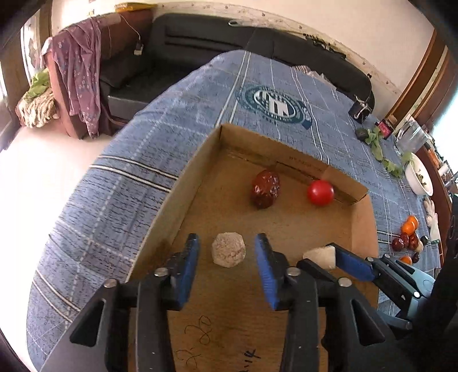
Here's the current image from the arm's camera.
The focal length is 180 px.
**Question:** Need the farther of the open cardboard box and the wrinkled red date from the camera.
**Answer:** Of the pair the open cardboard box and the wrinkled red date, the one farther out is the wrinkled red date.

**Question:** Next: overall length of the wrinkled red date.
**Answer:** Measured end to end, the wrinkled red date is approximately 3.8cm.

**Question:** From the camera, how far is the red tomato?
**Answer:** Seen from the camera, the red tomato lies at a depth of 17.0cm.

